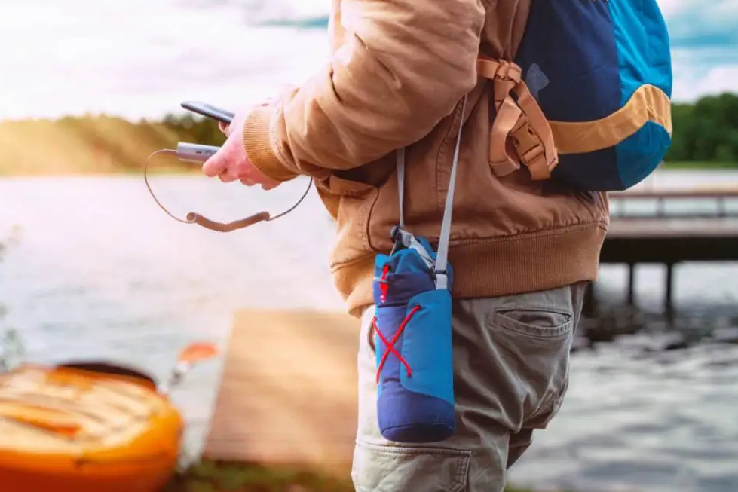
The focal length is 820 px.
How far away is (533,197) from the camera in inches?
40.7

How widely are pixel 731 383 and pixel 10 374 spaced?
32.7 feet

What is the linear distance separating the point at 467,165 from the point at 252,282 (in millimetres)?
25422

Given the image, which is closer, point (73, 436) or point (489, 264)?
point (489, 264)

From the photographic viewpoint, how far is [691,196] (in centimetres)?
1462

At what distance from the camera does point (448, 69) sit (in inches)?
35.6

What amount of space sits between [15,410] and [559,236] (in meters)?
4.36

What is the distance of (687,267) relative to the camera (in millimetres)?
22706

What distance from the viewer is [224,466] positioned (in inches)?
187

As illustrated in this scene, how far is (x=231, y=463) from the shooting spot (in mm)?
4742

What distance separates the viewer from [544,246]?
1.05 meters

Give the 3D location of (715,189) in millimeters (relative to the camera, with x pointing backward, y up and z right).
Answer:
(-15351, 1052, 6451)

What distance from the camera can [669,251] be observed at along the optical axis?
12.9 meters

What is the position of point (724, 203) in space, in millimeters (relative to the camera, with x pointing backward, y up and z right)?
(-15327, 784, 6595)

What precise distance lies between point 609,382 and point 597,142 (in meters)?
11.1

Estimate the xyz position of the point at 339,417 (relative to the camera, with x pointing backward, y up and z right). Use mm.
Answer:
(-5152, -1071, -184)

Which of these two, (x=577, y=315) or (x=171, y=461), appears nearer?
(x=577, y=315)

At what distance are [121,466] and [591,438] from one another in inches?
203

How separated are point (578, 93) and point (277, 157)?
38 centimetres

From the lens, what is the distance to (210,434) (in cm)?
508

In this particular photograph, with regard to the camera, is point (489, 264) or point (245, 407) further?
point (245, 407)

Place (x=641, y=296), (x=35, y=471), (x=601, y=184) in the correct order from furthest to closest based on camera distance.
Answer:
1. (x=641, y=296)
2. (x=35, y=471)
3. (x=601, y=184)

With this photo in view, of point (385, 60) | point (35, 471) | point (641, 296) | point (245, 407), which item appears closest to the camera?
point (385, 60)
